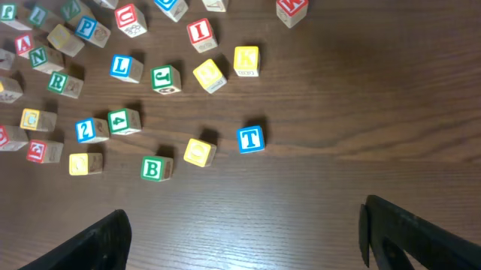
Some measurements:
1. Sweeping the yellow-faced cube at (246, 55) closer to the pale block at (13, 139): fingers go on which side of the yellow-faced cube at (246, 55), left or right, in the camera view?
right
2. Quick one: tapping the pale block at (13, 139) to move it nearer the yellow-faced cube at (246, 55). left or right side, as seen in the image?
left
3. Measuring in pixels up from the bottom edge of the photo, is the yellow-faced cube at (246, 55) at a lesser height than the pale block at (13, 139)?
no
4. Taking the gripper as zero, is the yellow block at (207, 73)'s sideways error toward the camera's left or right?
left
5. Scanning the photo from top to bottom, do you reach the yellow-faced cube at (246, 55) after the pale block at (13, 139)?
no
